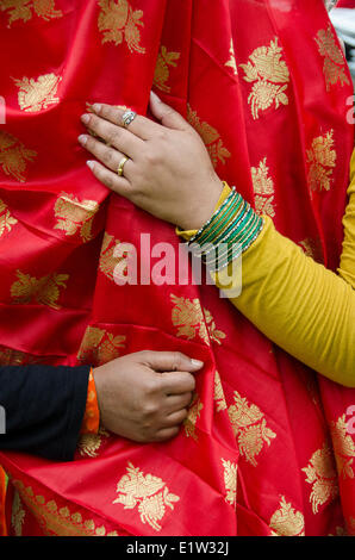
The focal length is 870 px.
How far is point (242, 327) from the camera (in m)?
0.932
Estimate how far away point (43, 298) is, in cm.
95.3
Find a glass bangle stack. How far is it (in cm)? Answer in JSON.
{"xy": [226, 232], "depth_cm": 86.9}
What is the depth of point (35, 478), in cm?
89.3
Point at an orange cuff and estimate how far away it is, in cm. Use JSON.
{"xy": [91, 409], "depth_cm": 91.1}
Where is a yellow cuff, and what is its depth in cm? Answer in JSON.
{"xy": [219, 203], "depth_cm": 87.4}
